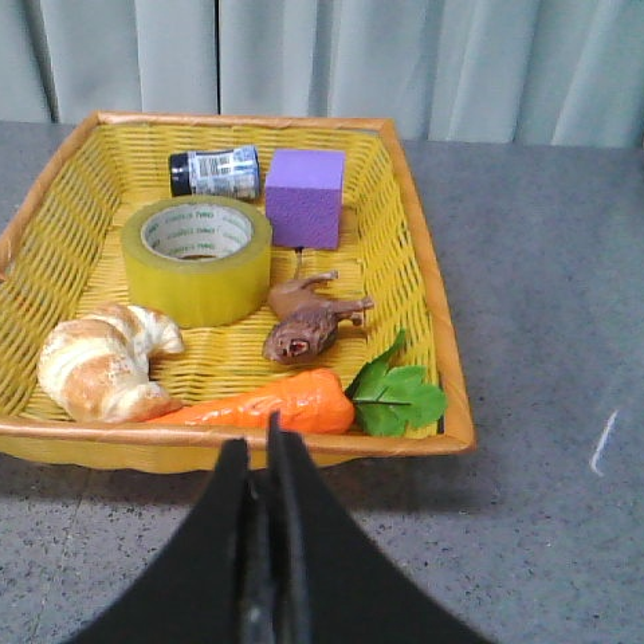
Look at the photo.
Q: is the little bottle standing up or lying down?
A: lying on its side
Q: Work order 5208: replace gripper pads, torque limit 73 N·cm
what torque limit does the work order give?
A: 73 N·cm
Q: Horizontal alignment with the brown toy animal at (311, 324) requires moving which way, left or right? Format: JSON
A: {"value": "right"}
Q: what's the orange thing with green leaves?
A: It's a carrot, likely a toy one.
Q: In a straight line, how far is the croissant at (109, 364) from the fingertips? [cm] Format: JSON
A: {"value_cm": 26.6}
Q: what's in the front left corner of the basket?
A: a croissant
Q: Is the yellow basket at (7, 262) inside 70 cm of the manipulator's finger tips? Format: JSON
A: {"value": true}
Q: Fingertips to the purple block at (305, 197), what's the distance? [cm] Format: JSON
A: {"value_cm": 41.9}
